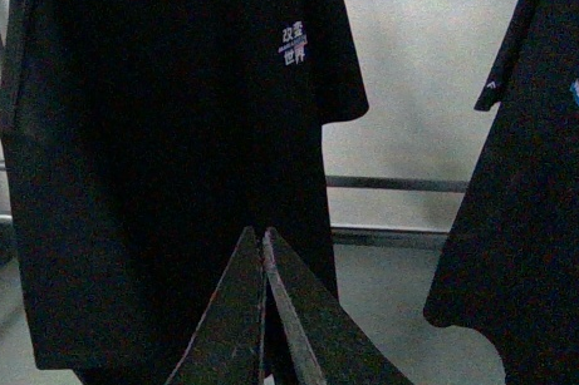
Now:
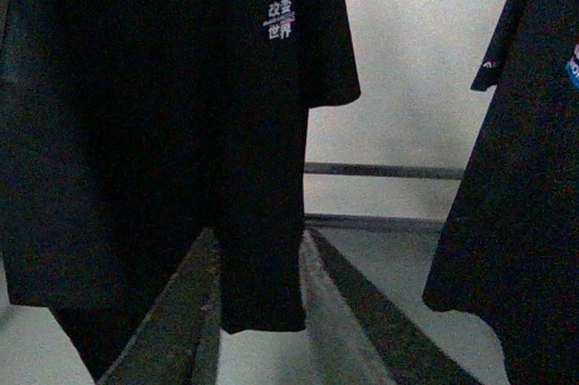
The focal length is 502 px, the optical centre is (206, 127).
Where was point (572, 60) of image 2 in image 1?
[576, 83]
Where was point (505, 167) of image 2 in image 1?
[507, 186]
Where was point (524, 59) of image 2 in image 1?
[527, 79]
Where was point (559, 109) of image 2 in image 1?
[563, 131]
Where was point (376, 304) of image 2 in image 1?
on the gripper
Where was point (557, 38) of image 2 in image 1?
[561, 59]
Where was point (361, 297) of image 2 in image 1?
on the gripper
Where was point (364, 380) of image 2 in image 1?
on the gripper
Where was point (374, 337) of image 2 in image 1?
on the gripper
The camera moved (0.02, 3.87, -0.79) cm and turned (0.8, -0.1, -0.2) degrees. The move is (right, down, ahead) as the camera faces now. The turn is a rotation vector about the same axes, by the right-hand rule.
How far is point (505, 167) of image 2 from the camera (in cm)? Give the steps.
Match in image 1: (507, 186)
Lens distortion: small
Without the rotation = (507, 186) rotated by (-0.8, 0.1, 0.2) degrees = (509, 194)
Disparity in y = 194 - 167 = 27 px
Pixels from centre = 194 - 127 = 67 px
Depth = (focal length * move down - pixels from centre * move ahead) / disparity = (502 * 3.87 - 67 * (-0.79)) / 27 = (1942.74 - (-52.93)) / 27 = 1995.67 / 27 = 73.9 cm
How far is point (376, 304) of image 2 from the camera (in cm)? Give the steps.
Match in image 1: it moves with the camera, so can't triangulate
Estimated depth ~ 7.4 cm
